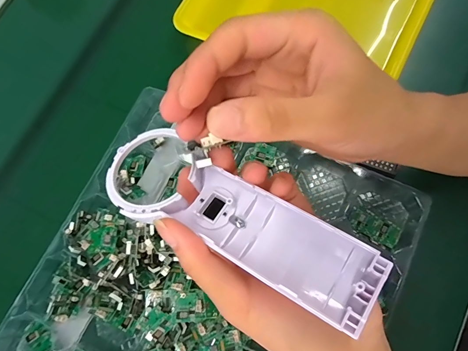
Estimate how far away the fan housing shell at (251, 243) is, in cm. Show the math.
Opposite edges: (114, 155), (379, 295)
Physical span ≈ 17.0 cm
Apparent span = sqrt((379 - 114)^2 + (295 - 155)^2) = 300 px
Focal length ≈ 310 px
Depth = focal length * physical span / apparent span = 310 * 17.0 / 300 = 17.6 cm
